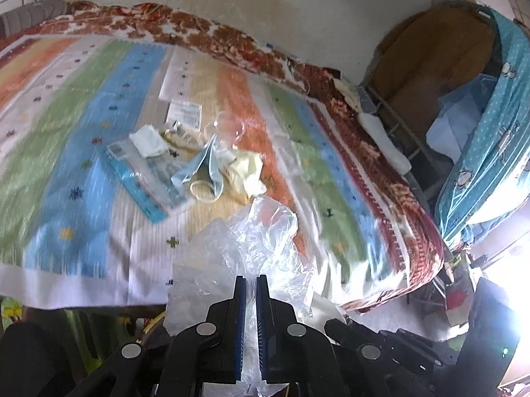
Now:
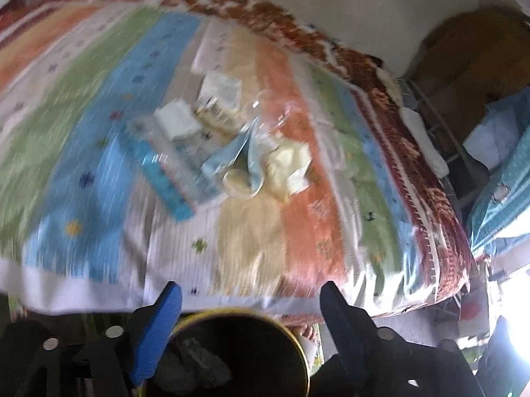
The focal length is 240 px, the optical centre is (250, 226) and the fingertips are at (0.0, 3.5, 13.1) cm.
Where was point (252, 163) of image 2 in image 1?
[212, 173]
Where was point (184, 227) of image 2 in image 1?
[159, 228]
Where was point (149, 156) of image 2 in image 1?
[126, 173]
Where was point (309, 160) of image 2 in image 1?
[261, 166]
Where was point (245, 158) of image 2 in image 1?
[207, 169]
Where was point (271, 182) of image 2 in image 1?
[231, 188]
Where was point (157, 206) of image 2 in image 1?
[136, 212]
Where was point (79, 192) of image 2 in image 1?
[71, 204]
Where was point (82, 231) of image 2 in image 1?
[74, 236]
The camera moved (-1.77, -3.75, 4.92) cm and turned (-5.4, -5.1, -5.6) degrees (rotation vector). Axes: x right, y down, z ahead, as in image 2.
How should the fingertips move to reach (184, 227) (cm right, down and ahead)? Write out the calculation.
Same point in image 1: (159, 228)
Lens distortion: small
Corrected for the turn = (159, 228) rotated by (5.4, 5.1, 5.6) degrees = (184, 198)
Shift in y = 198 − 227 = -29 px
Pixels from centre = 198 − 226 = -28 px
Depth = (focal length × move down − pixels from centre × move ahead) / shift = (240 × (-3.75) − (-28) × 4.92) / (-29) = (-900 − (-137.76)) / (-29) = -762.24 / (-29) = 26.3 cm
Right of the camera ≈ -7.4 cm
Down from the camera ≈ 0.1 cm
Offset = (right, down, depth) − fingertips = (-7.4, 0.1, 26.3) − (0.0, 3.5, 13.1) = (-7.4, -3.4, 13.2) cm
Between the fingers? no
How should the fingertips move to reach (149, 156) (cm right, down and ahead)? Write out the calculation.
Same point in image 1: (126, 173)
Lens distortion: too large to triangulate
Estimated depth ≈ 27.5 cm
Right of the camera ≈ -12.8 cm
Down from the camera ≈ -8.9 cm
Offset = (right, down, depth) − fingertips = (-12.8, -8.9, 27.5) − (0.0, 3.5, 13.1) = (-12.8, -12.4, 14.4) cm
Between the fingers? no
